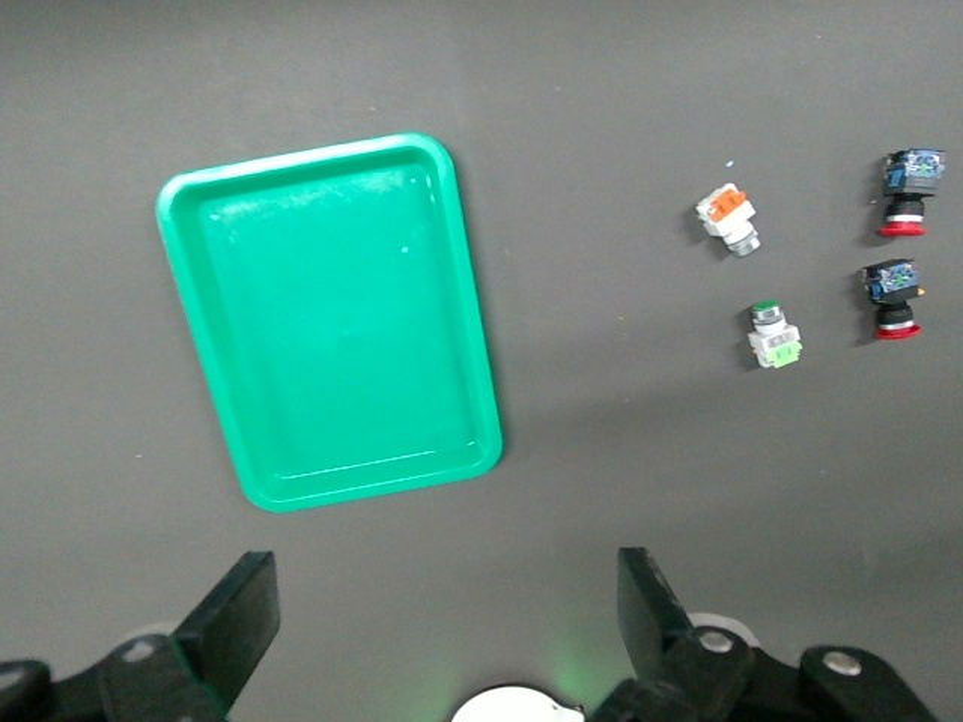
Checking alignment with the green tray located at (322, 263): does the arm go left or right?
A: left B: right

A

The green tray — depth?
A: 14.1 centimeters B: 28.0 centimeters C: 109.9 centimeters D: 55.5 centimeters

D

In this camera frame, is the green tray above or below where the gripper is pointing, i.e. should it move up or down?
A: down B: up

B

